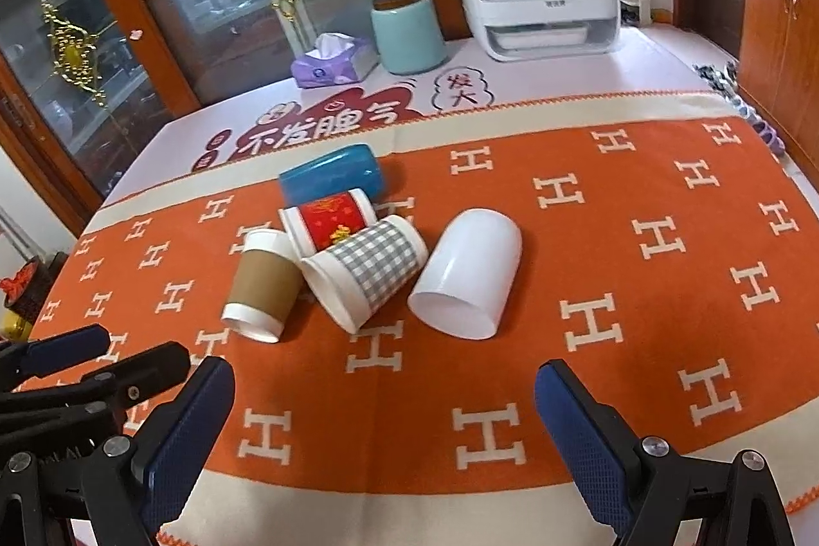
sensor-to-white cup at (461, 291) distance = 26 cm.
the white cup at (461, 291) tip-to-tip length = 10 cm.
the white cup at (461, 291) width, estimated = 6 cm.
